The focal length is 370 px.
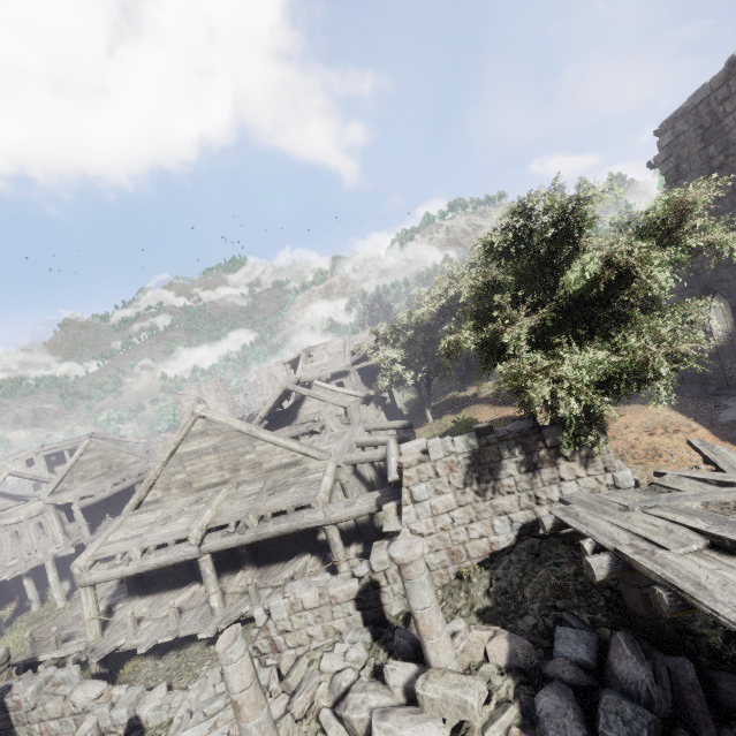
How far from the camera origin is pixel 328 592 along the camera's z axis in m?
8.86

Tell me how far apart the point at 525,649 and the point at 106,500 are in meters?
31.6

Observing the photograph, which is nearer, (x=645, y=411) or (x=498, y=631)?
(x=498, y=631)

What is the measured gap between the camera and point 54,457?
44847 millimetres

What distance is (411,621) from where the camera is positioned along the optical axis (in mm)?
7962

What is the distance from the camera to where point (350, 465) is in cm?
1358

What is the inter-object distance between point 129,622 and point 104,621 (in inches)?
113

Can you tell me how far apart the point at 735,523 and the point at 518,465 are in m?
4.23

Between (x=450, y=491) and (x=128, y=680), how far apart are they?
12.9 m

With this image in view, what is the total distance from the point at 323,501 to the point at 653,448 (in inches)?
388

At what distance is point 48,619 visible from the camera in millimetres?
19487

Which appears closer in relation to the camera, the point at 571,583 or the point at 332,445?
the point at 571,583

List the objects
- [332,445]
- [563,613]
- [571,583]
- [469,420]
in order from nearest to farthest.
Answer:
1. [563,613]
2. [571,583]
3. [332,445]
4. [469,420]

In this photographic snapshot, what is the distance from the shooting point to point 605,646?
5.92 meters

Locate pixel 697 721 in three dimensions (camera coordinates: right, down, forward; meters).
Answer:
(4.25, 4.56, 4.75)

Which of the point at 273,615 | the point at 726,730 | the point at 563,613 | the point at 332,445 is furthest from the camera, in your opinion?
the point at 332,445

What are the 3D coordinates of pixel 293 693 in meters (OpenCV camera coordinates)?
(-1.54, 6.70, 7.57)

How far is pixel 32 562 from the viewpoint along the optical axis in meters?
22.4

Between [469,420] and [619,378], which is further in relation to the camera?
[469,420]

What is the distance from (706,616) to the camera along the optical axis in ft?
20.1

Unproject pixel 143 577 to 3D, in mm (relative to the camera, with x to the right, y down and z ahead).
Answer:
(-8679, 8115, 14260)

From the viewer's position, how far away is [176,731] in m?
8.45

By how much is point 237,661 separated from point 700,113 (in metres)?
18.4
